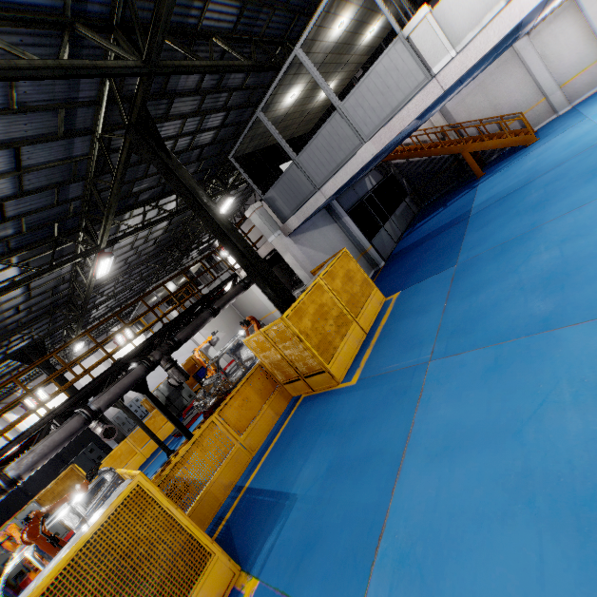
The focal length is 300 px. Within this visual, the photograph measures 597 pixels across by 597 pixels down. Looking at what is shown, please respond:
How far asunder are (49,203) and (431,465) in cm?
1202

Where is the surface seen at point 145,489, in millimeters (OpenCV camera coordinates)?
(-2253, 2815, 4516)

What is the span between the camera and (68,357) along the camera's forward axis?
24400 millimetres

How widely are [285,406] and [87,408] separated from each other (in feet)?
17.9

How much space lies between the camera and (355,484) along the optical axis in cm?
464

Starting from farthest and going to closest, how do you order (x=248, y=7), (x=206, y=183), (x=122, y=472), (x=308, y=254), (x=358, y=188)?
(x=206, y=183), (x=358, y=188), (x=308, y=254), (x=248, y=7), (x=122, y=472)

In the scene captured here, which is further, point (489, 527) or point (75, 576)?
point (75, 576)

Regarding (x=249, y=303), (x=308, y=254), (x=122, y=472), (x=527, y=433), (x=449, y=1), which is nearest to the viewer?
(x=527, y=433)

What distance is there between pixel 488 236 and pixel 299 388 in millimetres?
6900

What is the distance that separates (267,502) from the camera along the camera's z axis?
5.76 metres

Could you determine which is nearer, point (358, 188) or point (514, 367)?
point (514, 367)

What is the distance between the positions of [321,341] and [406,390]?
8.72 feet

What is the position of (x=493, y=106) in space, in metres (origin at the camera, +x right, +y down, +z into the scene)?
(9.93, -9.74, 15.38)

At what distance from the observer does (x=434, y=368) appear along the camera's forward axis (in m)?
5.56

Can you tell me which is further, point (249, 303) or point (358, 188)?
point (249, 303)

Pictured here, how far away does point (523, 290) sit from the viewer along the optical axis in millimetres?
5618

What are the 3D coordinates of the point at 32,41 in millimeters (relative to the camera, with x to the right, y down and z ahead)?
(-4822, -4671, 5495)

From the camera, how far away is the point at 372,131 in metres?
8.01

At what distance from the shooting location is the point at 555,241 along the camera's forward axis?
616 cm

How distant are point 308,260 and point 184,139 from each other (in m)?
6.72

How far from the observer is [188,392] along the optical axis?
19.1m

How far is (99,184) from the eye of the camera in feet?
33.9

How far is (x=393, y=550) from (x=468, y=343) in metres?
3.49
